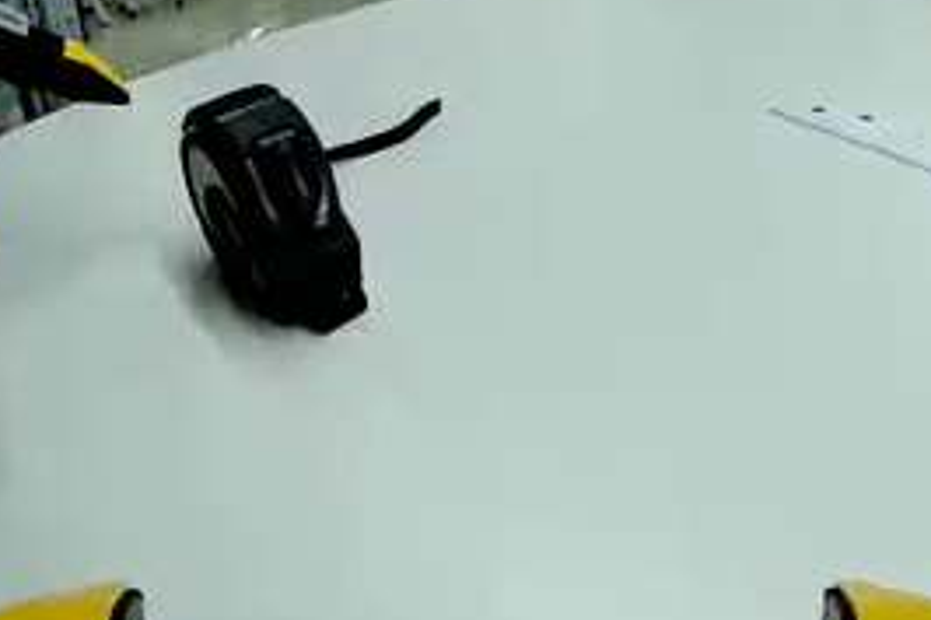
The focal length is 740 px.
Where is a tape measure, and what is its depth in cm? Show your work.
Location: (274, 201)
Edge pixels: (286, 324), (307, 122)
Size in the image = sqrt((307 - 286)**2 + (324 - 122)**2) = 203 px
Actual size ~ 8.4 cm
Depth = focal length * actual size / size in the image = 740 * 8.4 / 203 = 30.6 cm
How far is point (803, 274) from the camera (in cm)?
31.3
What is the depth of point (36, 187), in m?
0.433
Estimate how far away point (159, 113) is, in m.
0.521
